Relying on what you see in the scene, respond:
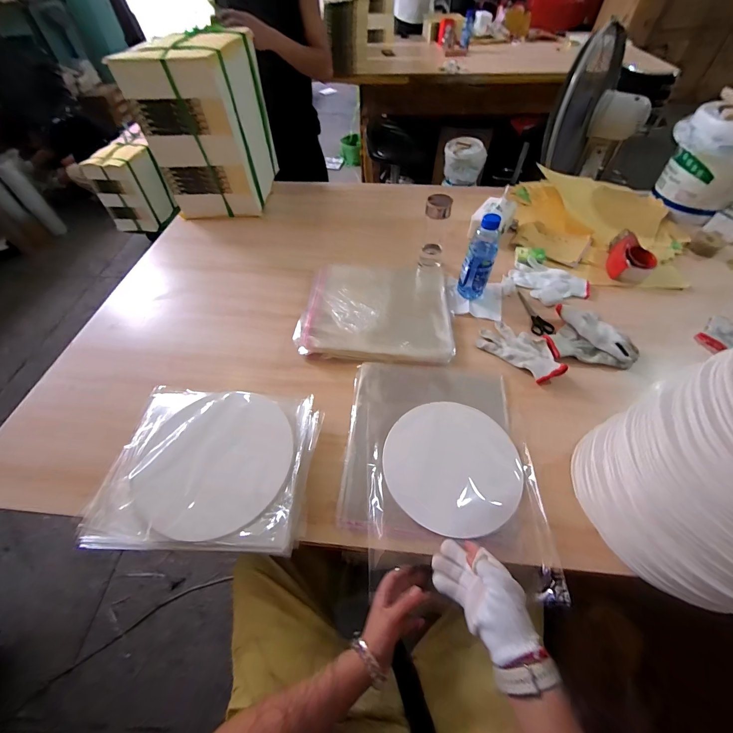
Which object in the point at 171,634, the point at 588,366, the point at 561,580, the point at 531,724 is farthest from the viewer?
the point at 171,634

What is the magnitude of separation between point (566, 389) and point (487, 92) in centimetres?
218.0

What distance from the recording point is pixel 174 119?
34.75 inches

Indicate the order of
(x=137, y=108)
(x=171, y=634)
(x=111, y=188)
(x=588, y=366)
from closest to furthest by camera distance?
(x=588, y=366) → (x=137, y=108) → (x=171, y=634) → (x=111, y=188)

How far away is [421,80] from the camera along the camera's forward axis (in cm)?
195.0

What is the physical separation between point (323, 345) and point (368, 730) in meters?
0.61

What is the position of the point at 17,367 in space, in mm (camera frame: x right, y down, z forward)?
(-1661, 4, 1527)

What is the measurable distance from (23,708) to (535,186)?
217.8 centimetres

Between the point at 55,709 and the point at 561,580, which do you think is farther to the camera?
the point at 55,709

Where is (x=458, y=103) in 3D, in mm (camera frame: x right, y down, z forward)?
(580, -1665, 2036)

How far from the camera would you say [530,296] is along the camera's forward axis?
2.677ft

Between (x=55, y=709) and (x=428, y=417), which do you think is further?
(x=55, y=709)

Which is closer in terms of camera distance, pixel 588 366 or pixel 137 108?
pixel 588 366

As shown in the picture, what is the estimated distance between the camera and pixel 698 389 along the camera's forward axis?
366mm

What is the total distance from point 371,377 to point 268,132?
3.325ft

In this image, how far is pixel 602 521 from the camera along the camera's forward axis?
0.49m

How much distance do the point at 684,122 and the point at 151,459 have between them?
156.6 cm

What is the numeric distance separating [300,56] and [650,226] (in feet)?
4.38

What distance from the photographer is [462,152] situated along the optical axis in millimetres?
2015

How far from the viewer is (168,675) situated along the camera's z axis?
91.6cm

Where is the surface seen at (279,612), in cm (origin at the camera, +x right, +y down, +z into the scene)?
(-14.6, 41.4, 54.0)

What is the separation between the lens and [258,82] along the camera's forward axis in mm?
1025

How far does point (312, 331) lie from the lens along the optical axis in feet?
2.37
